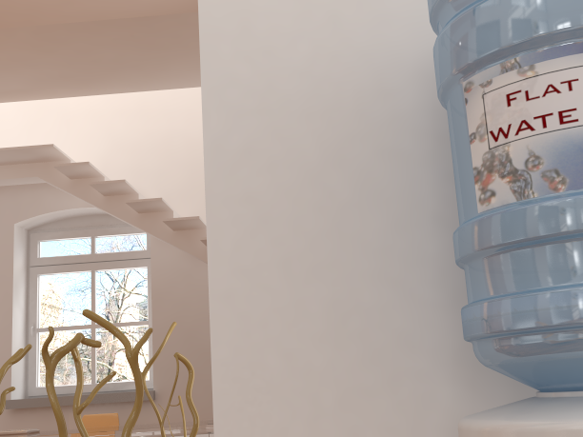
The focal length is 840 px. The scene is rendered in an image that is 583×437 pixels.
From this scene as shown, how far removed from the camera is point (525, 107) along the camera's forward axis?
0.95 metres

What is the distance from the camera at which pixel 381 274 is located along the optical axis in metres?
1.32

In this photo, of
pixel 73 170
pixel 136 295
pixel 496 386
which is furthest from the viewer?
pixel 136 295

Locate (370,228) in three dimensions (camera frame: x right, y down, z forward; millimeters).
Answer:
(125, 15, 1339)

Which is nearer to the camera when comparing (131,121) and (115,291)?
(131,121)

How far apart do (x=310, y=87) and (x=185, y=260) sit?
6.59 metres

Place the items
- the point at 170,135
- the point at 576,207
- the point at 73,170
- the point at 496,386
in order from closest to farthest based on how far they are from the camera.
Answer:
the point at 576,207 < the point at 496,386 < the point at 73,170 < the point at 170,135

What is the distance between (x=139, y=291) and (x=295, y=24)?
8837mm

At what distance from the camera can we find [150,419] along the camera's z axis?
762 centimetres

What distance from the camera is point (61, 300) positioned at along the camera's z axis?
395 inches

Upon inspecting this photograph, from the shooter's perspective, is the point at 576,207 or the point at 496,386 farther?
the point at 496,386

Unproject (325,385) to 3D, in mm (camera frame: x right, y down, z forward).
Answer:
(52, 253, 1298)

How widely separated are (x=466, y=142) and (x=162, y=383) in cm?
696

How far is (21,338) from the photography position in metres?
8.07

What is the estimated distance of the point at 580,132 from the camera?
0.92 m

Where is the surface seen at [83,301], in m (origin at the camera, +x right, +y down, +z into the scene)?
(-2.45, 0.97, 10.01)

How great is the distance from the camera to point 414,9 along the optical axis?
4.61 feet

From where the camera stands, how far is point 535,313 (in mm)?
912

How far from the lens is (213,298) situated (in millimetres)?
1335

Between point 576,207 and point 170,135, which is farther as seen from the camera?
point 170,135

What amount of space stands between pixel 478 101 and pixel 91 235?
7.64 m

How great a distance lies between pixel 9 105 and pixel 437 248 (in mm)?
7681

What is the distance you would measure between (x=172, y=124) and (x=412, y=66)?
6.92m
